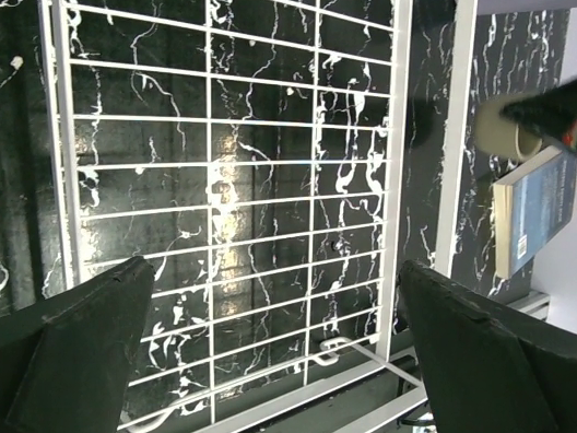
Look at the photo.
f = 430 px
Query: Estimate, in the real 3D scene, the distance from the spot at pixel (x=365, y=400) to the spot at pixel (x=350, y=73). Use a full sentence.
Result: distance from the spot at pixel (x=365, y=400) to the spot at pixel (x=350, y=73) is roughly 35.0 cm
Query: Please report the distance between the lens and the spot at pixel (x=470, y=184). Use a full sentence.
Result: The spot at pixel (x=470, y=184) lies at roughly 53.1 cm from the camera.
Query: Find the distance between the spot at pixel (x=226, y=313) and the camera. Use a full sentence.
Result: Measured from the camera, the spot at pixel (x=226, y=313) is 34.5 cm away.
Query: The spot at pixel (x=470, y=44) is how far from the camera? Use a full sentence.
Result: In this image, the depth of the spot at pixel (x=470, y=44) is roughly 29.6 cm.
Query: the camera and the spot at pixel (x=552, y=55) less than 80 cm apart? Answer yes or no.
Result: Yes
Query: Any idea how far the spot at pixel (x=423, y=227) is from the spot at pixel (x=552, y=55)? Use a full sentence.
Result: The distance from the spot at pixel (x=423, y=227) to the spot at pixel (x=552, y=55) is 34.8 cm.
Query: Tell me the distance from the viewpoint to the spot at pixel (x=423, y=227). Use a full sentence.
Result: The camera sees the spot at pixel (x=423, y=227) at a depth of 48.7 cm.
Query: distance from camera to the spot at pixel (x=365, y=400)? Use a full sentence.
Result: Relative to the camera, the spot at pixel (x=365, y=400) sits at a depth of 48.0 cm.
